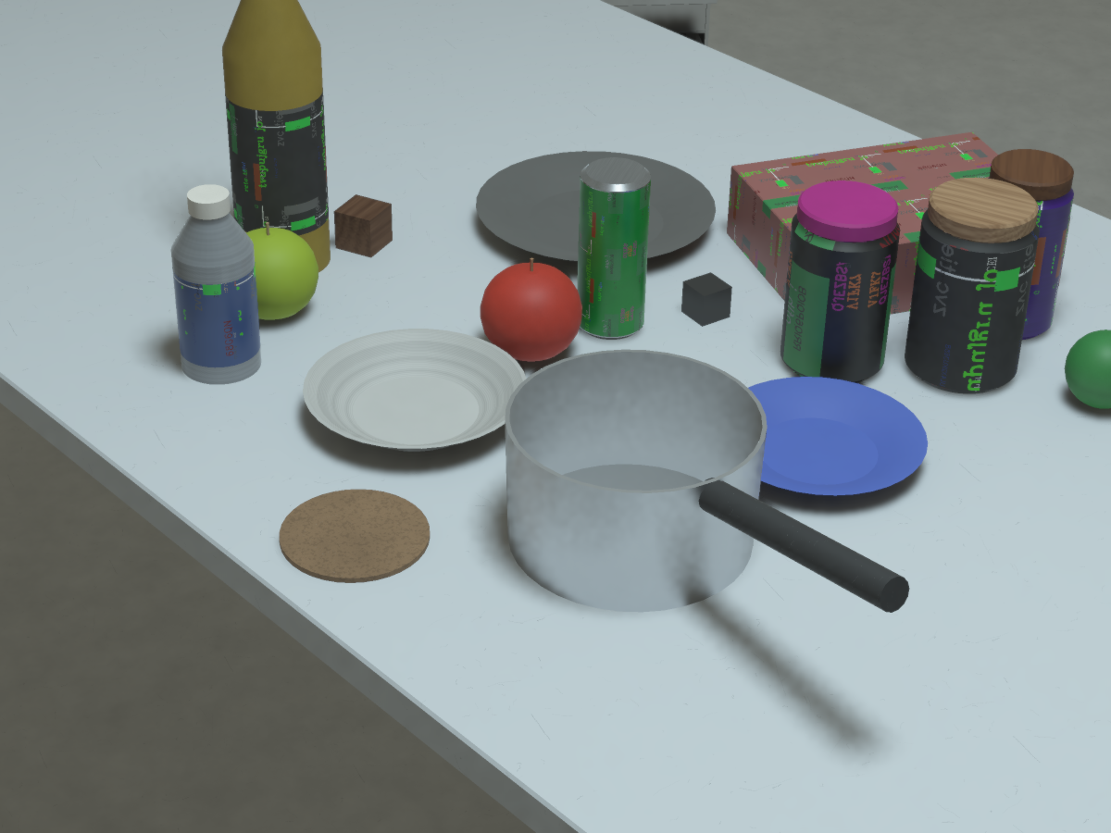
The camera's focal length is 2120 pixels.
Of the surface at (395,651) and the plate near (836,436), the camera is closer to the surface at (395,651).
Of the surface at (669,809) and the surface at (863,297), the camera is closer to the surface at (669,809).
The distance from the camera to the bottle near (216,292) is 5.0 ft.
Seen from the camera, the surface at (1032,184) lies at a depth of 5.2 ft.
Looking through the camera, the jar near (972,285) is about 5.0 ft away.
